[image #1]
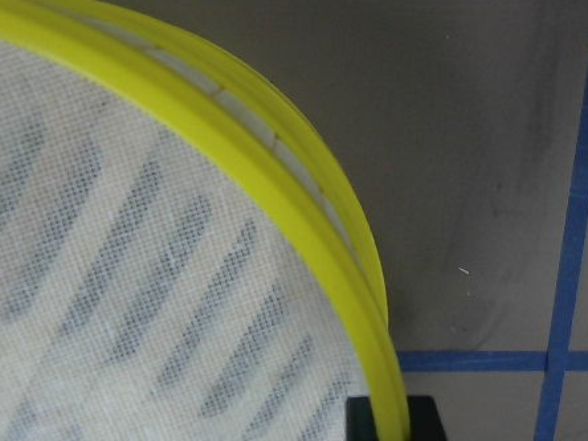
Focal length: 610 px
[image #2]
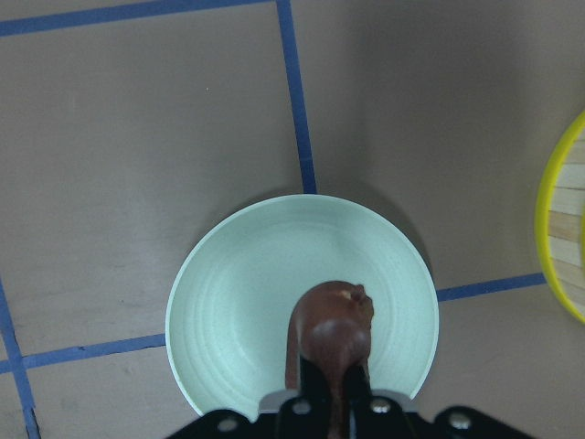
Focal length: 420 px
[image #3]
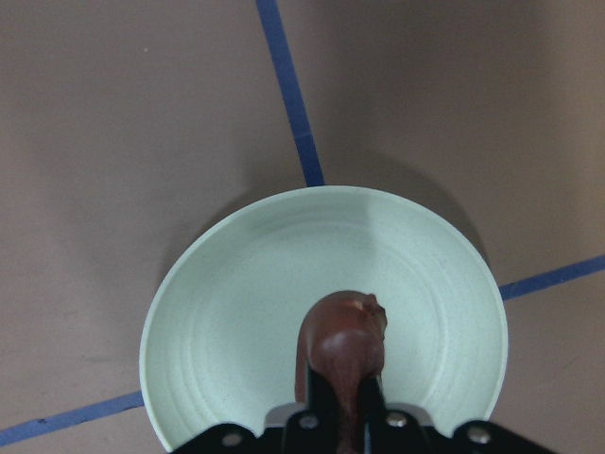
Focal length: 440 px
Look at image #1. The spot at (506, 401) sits 275 millimetres from the camera.
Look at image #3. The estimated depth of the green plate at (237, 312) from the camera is 247 millimetres.
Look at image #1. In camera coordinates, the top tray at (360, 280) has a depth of 123 millimetres.
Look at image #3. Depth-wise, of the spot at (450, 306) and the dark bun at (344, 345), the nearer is the dark bun at (344, 345).
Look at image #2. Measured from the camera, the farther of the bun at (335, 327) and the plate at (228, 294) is the plate.
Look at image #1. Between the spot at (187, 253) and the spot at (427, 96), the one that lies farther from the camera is the spot at (427, 96).
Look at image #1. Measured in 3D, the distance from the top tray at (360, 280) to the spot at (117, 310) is 74 millimetres.
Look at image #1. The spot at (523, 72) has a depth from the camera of 235 millimetres.
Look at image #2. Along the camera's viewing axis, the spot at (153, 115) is 304 millimetres out.
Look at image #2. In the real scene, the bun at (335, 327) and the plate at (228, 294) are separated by 193 millimetres, point to point.
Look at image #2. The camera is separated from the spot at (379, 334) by 336 millimetres.
